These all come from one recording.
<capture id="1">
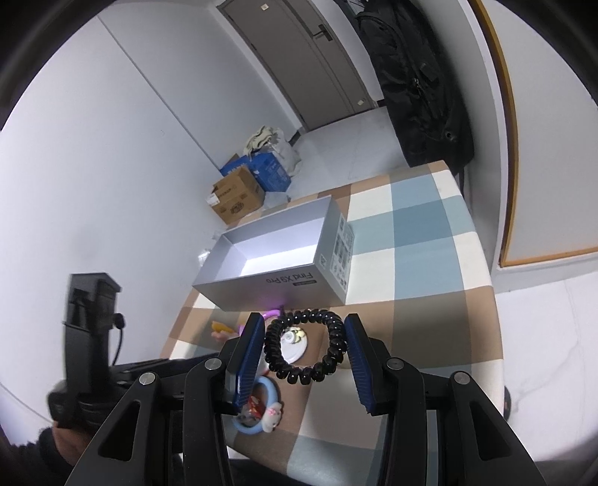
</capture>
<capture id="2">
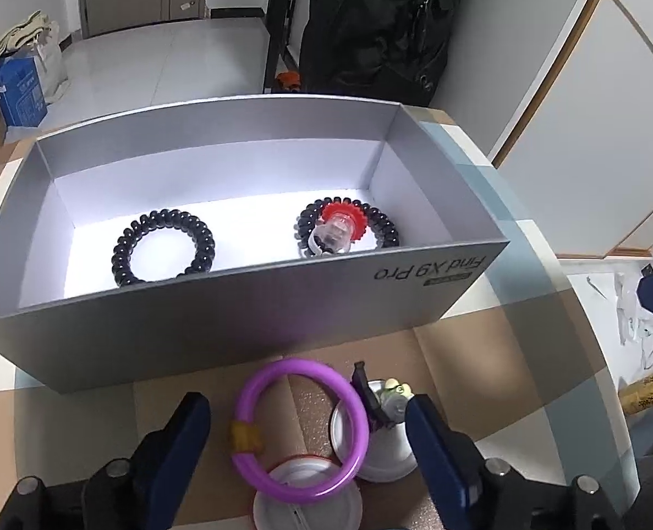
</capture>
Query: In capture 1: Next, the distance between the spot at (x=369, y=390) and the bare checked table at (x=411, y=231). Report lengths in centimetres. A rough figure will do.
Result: Best guess: 20 cm.
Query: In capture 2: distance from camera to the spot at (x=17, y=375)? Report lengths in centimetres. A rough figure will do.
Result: Approximately 10 cm.
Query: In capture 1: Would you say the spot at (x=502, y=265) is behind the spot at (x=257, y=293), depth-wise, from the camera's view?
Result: yep
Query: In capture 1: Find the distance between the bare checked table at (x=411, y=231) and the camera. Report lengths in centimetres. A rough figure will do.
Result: 23 cm from the camera.
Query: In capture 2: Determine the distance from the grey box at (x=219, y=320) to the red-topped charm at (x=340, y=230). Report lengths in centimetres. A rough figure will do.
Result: Estimated: 9 cm.
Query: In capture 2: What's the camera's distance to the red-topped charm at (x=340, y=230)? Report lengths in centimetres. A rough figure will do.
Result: Roughly 17 cm from the viewpoint.
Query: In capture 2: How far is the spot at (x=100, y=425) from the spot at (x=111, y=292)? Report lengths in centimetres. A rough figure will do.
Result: 7 cm
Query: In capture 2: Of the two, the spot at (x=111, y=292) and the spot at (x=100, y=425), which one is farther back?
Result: The spot at (x=100, y=425) is further.
